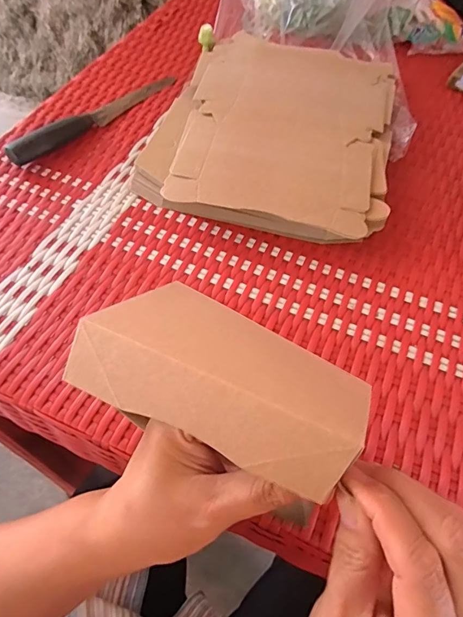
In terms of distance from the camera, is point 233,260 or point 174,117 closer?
point 233,260

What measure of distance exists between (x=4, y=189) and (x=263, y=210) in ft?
0.91

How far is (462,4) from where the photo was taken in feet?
2.26

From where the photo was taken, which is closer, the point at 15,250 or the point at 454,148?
the point at 15,250

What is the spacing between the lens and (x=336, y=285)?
0.40 metres

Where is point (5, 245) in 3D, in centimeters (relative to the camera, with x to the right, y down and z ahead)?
(-21.7, -6.1, 39.4)

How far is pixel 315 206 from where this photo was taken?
1.325 feet

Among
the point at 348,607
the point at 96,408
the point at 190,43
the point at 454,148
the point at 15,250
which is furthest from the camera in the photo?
the point at 190,43

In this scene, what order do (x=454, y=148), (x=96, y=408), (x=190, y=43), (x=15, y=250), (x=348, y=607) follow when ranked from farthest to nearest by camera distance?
(x=190, y=43) > (x=454, y=148) > (x=15, y=250) > (x=96, y=408) > (x=348, y=607)

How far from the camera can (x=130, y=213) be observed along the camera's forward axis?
1.412 ft

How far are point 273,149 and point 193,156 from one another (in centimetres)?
8.5

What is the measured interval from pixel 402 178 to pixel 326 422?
1.298ft

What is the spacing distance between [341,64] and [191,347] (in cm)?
50.9

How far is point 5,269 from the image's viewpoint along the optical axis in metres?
0.38

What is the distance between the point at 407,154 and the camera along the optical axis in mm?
499

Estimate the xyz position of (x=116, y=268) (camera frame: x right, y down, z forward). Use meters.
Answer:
(-0.108, -0.038, 0.387)

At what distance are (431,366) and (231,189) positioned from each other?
24.0 centimetres

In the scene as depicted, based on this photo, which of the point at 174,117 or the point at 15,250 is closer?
the point at 15,250

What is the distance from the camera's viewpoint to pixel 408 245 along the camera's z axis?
42.5cm

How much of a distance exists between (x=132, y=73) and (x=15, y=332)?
42.1 centimetres

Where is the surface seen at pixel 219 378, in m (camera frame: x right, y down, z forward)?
(-0.005, 0.031, 0.183)

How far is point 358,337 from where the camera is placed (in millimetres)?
363

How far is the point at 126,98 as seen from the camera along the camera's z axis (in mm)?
535
